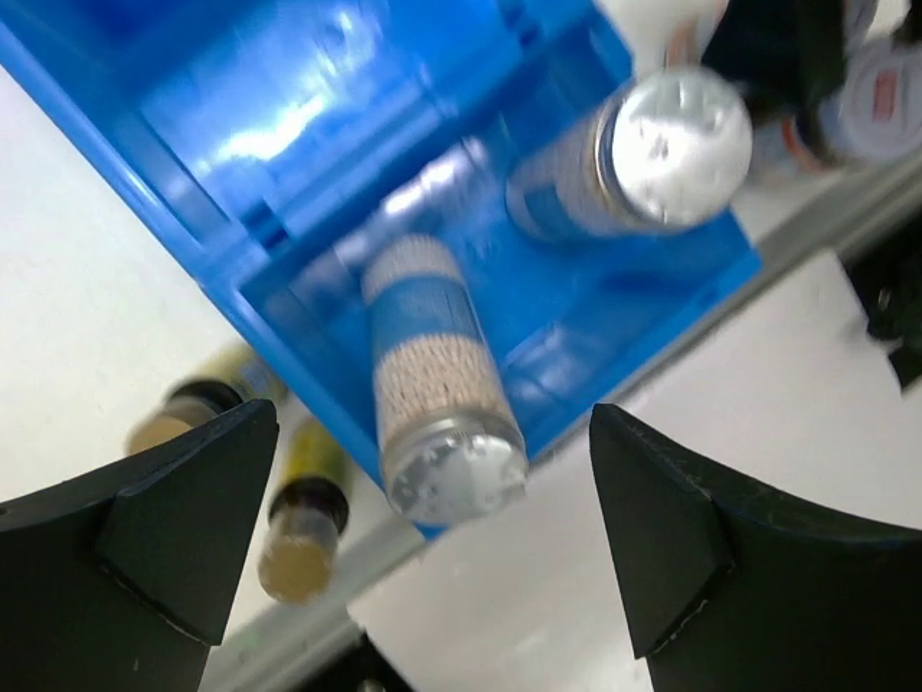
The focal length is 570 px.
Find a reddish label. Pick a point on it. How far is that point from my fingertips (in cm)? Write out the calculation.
Where the fingertips would meet: pixel (429, 415), depth ≈ 14.9 cm
Reddish label: pixel (885, 85), depth ≈ 27.6 cm
Forward = object depth − fingertip depth = 27.6 − 14.9 = 12.7 cm
Right of the fingertips ≈ 22.0 cm
Down from the fingertips ≈ -14.8 cm
Straight-line distance = √(forward² + right² + down²) = √(12.7² + 22.0² + (-14.8)²) = 29.4 cm
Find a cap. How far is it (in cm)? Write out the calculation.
Pixel: (677, 150)
Edges: (636, 211), (723, 81)
Size in pixels = √((723 − 636)² + (211 − 81)²) = 156 px
True size ≈ 5.7 cm
Depth = focal length × true size ÷ size in pixels = 570 × 5.7 ÷ 156 = 20.8 cm
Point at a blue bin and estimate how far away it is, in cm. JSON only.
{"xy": [254, 126], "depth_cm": 32.4}
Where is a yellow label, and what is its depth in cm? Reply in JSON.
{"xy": [314, 454], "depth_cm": 28.7}
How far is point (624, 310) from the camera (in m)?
0.305
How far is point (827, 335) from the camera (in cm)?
39.1
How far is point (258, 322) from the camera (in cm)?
23.4
